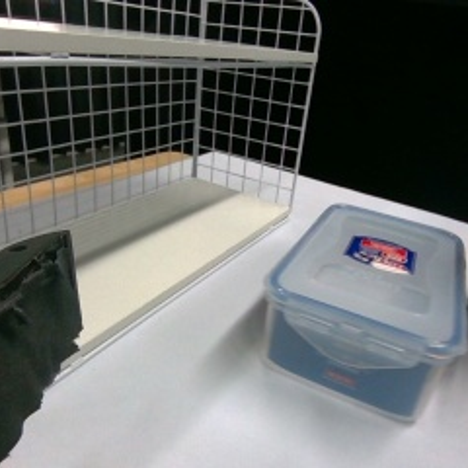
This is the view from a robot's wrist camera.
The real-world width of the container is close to 0.125 metres.
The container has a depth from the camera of 0.270 metres.
